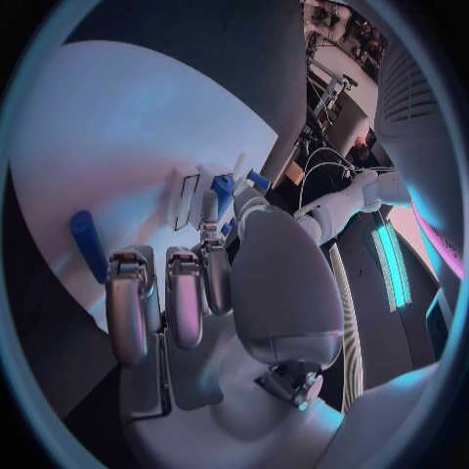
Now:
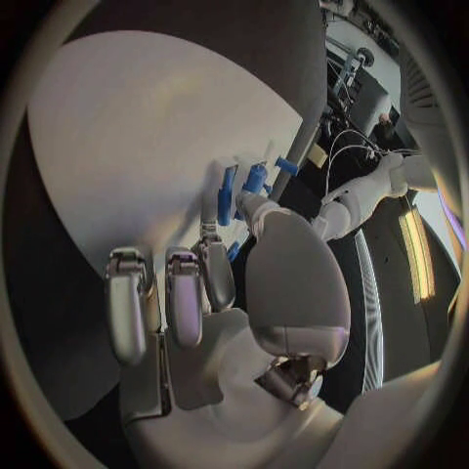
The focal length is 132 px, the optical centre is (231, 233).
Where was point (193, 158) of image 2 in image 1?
[152, 165]
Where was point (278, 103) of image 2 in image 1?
[250, 116]
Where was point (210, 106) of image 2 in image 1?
[170, 113]
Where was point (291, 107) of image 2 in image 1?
[265, 122]
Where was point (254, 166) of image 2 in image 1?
[218, 177]
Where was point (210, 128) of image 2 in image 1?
[170, 136]
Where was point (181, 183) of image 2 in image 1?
[139, 189]
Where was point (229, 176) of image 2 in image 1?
[187, 184]
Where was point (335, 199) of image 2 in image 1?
[307, 213]
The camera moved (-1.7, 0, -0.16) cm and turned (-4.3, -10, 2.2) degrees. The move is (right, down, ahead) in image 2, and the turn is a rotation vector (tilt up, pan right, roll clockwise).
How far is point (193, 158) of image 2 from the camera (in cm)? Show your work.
Same point in image 1: (152, 165)
Lens distortion: too large to triangulate
Depth ≈ 8.8 cm
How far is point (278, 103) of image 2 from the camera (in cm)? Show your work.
Same point in image 1: (250, 116)
Lens distortion: too large to triangulate
Depth ≈ 12.7 cm
